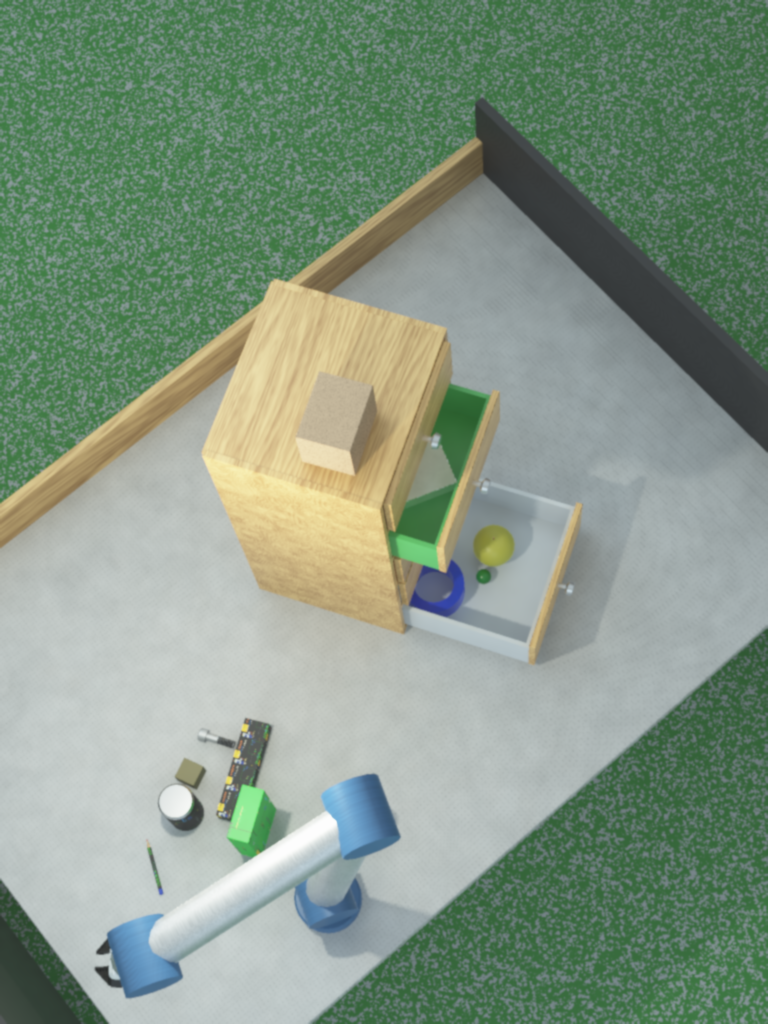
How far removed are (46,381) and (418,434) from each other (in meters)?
1.801

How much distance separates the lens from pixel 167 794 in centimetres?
321.0

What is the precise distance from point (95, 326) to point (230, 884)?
2.073 m

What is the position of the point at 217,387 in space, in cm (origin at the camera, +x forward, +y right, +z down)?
(361.5, -33.7, -25.2)

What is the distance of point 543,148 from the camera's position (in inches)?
178.07

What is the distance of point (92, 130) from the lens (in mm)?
4629

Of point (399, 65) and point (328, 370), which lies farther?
point (399, 65)

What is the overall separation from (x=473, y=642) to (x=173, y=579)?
1.970 ft

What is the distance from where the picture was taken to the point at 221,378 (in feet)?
11.880

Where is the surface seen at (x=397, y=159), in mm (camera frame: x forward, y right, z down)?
(4540, 34, -895)

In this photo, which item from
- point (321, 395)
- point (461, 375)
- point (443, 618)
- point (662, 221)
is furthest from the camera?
point (662, 221)

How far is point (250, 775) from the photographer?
3299 mm

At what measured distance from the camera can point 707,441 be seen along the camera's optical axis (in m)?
3.505

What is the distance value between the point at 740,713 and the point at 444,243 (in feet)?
4.085

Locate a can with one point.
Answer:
(181, 807)

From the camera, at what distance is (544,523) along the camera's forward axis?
3.454 metres

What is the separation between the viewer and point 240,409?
2839mm

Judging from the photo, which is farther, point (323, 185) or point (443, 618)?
point (323, 185)
